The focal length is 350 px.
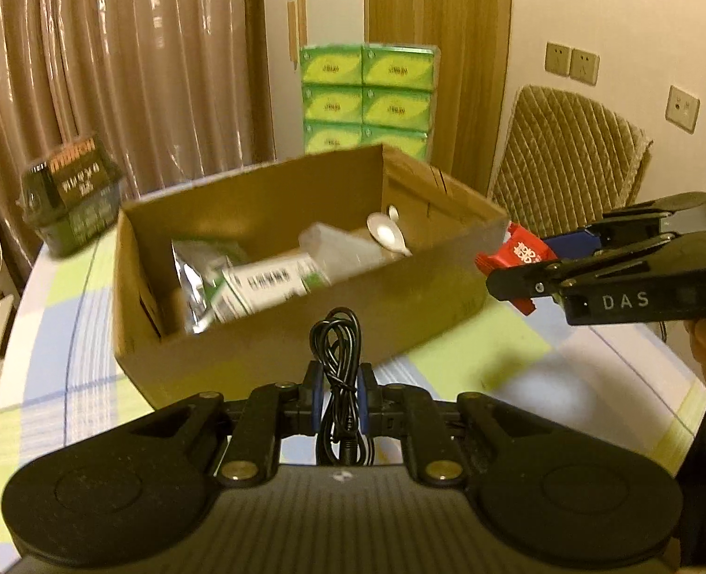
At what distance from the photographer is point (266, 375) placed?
0.773ft

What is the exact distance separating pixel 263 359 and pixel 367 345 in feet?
0.30

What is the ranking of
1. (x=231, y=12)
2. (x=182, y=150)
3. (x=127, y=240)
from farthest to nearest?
(x=182, y=150) → (x=231, y=12) → (x=127, y=240)

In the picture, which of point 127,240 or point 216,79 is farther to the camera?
point 216,79

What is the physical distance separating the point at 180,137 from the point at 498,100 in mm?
1201

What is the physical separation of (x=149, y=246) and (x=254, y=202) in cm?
12.7

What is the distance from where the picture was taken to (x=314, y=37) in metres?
0.77

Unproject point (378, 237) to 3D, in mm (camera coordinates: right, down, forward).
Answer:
(33, -64, 448)

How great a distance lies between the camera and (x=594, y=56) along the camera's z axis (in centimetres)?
55.7

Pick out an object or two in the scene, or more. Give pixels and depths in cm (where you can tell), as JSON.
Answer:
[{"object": "coiled black cable", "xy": [338, 362]}, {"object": "red packet", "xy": [520, 251], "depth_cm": 18.2}]

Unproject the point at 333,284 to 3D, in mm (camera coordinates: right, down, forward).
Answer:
(-12, -1, 216)

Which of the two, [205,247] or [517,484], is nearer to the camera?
[517,484]

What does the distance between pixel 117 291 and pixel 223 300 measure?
7.9 centimetres

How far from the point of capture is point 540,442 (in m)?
0.06

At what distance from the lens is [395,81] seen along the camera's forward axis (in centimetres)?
53.8

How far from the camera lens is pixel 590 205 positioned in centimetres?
69.7

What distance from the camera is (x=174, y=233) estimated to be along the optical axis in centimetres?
33.3

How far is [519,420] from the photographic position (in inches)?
3.01
